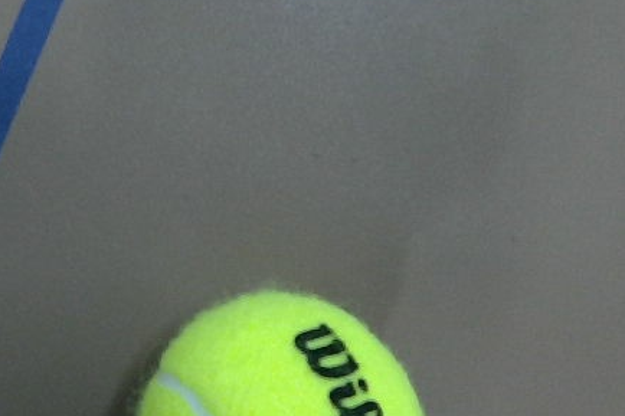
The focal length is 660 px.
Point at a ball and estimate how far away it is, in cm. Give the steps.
Location: (275, 379)
Edge pixels: (153, 377), (408, 377)
Size in the image = 408 - 153 = 255 px
True size ~ 5.9 cm
Distance = focal length * true size / size in the image = 660 * 5.9 / 255 = 15.3 cm
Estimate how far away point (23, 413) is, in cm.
18.8
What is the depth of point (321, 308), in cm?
15.9
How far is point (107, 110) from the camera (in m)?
0.19
